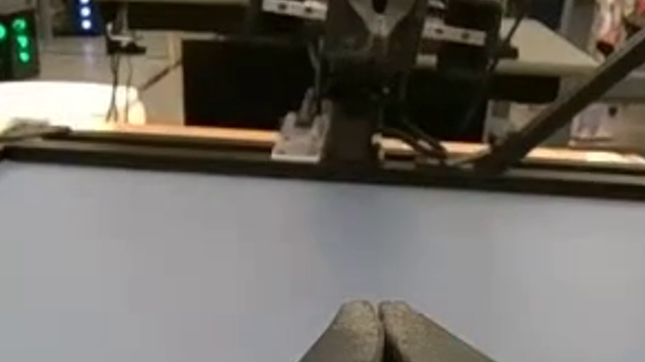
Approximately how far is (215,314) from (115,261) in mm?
120

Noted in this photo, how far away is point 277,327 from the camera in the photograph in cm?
47.8

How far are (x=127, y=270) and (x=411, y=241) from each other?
23.7cm

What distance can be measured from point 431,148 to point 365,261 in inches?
8.47

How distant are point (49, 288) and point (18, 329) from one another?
5.6cm

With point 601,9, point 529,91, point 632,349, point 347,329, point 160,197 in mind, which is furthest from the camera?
point 601,9

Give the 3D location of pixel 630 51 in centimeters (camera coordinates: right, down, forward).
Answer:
(30.2, -12.6, 71.2)

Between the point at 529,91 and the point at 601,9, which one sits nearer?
the point at 529,91

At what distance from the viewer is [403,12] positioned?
535mm

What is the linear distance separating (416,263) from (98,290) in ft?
0.811

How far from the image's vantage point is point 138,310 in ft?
1.624

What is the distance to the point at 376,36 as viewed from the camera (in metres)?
0.537

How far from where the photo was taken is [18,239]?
59.6 cm

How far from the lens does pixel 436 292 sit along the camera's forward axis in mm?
533

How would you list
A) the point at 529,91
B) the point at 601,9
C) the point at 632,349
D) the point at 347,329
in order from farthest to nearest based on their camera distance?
the point at 601,9
the point at 529,91
the point at 632,349
the point at 347,329

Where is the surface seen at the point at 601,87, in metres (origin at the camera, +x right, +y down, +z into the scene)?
(0.280, -0.093, 0.726)

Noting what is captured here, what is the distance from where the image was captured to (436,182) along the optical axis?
0.737 metres

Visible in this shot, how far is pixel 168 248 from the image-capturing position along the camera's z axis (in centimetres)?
59.0

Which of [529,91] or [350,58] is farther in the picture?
[529,91]

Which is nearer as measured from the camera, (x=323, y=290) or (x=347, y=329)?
(x=347, y=329)

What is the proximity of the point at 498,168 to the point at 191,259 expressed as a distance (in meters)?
0.343

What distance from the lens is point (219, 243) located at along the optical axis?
0.602 metres

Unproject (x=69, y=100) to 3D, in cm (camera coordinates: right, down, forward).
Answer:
(-62.8, -19.8, 178.0)
